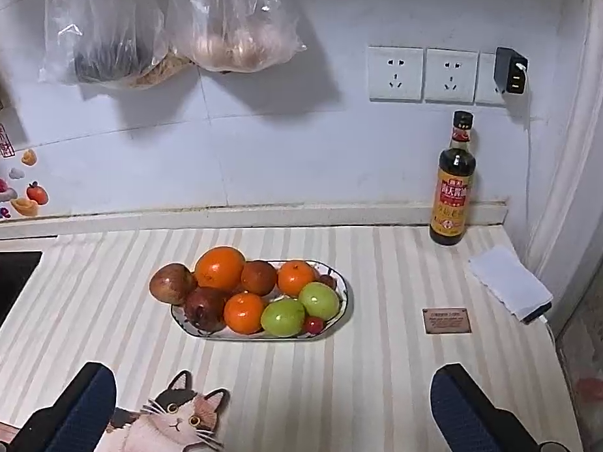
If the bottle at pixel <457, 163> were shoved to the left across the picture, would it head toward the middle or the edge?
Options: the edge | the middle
the middle

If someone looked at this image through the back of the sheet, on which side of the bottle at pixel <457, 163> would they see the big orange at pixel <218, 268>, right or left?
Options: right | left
right

